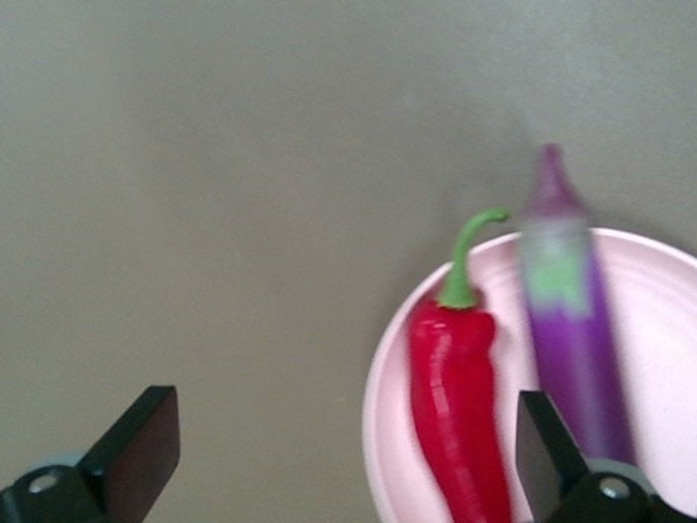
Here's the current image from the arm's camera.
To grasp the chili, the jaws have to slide right.
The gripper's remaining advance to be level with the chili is 9.3 centimeters.
